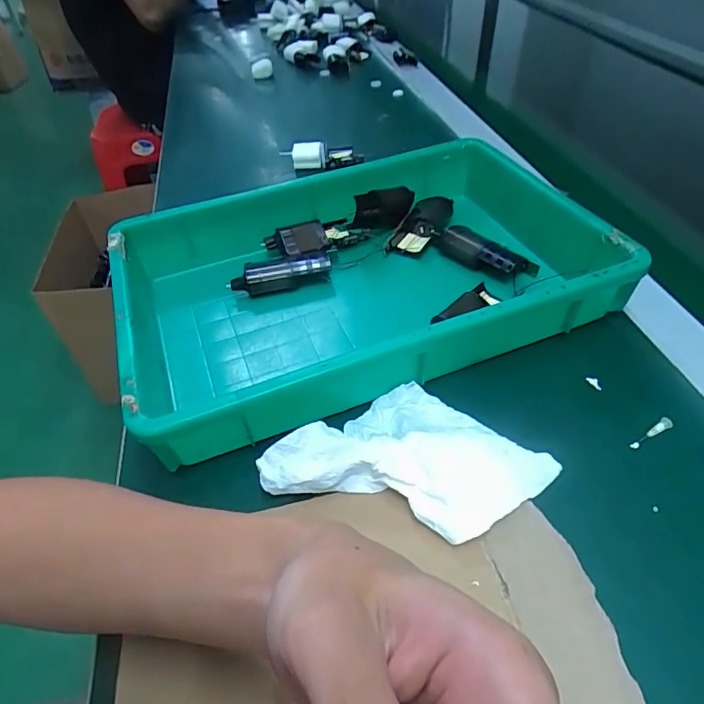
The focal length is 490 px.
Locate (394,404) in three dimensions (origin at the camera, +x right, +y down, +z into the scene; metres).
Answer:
(0.030, 0.037, 0.341)

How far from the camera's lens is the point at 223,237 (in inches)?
18.35

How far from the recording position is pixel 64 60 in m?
1.75

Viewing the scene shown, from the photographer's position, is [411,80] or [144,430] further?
[411,80]

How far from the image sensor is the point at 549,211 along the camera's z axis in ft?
1.39

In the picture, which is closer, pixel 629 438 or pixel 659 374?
pixel 629 438

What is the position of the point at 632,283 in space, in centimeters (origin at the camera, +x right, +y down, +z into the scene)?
(20.8, -5.1, 36.1)

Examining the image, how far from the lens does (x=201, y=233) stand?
1.500 feet

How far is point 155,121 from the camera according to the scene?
1.41m

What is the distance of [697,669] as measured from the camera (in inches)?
9.27

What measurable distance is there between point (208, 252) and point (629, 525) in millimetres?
404

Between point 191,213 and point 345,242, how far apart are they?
0.477 feet

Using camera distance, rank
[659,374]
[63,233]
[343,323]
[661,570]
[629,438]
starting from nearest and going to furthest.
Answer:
1. [661,570]
2. [629,438]
3. [659,374]
4. [343,323]
5. [63,233]

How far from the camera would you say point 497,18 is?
1.40 m

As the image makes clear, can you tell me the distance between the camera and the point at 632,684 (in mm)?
217

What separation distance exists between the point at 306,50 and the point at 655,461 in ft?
3.26

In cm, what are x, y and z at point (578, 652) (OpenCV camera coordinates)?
(10.7, 14.2, 23.1)

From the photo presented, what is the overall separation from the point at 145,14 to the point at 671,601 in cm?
138.6

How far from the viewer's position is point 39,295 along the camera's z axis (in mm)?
1094

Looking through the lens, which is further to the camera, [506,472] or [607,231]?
[607,231]

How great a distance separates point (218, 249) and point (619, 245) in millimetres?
347

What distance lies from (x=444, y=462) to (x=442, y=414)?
0.05 metres

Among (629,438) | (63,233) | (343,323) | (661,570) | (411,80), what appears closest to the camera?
(661,570)
